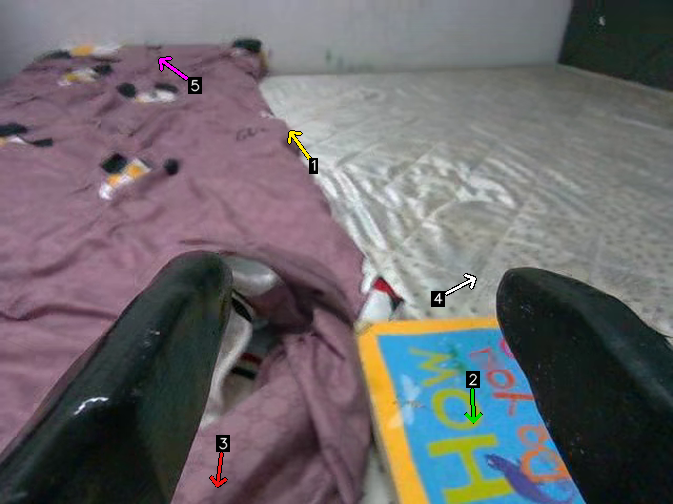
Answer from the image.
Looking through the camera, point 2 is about 10.4 inches away.
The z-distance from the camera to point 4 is 16.8 inches.
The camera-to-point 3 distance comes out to 7.7 inches.
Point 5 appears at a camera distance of 44.0 inches.
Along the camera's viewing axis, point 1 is 29.3 inches out.
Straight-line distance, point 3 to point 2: 6.1 inches.
